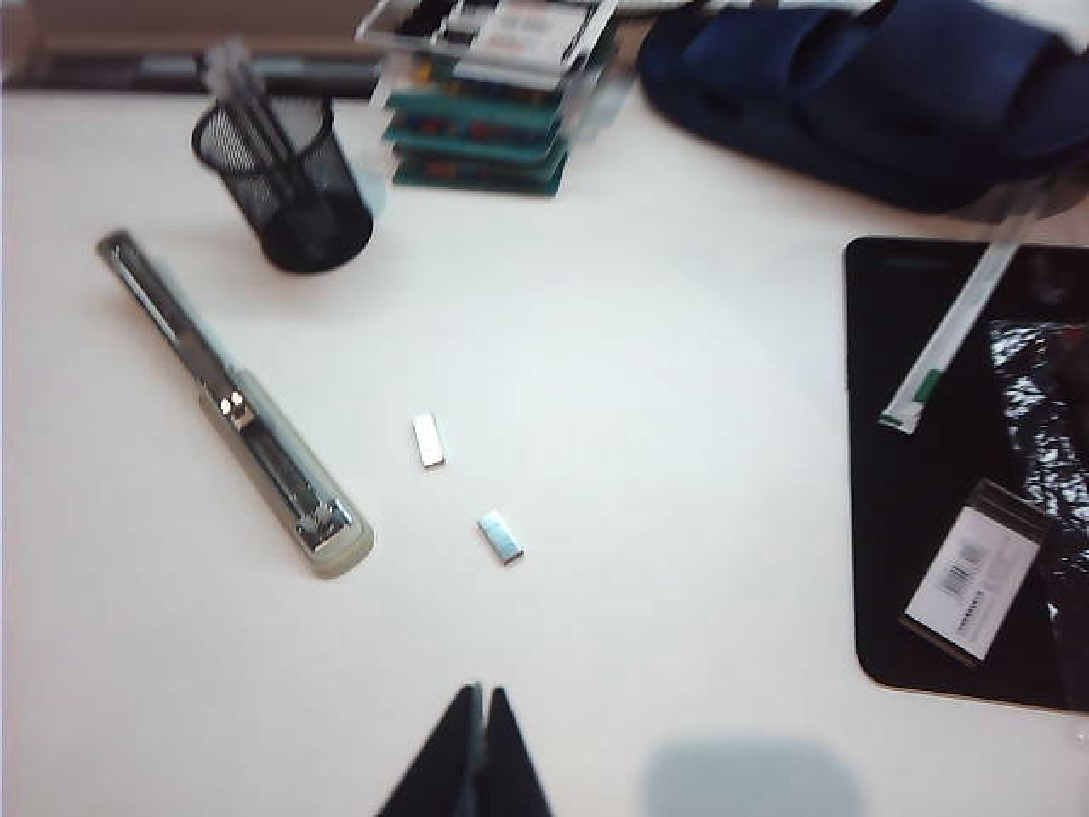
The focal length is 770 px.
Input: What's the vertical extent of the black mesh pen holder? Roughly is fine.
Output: About 4 inches.
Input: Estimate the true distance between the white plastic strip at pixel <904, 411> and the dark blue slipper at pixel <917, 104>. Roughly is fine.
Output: About 7 inches.
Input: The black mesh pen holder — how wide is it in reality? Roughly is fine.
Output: About 3 inches.
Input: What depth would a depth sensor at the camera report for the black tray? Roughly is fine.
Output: About 17 inches.
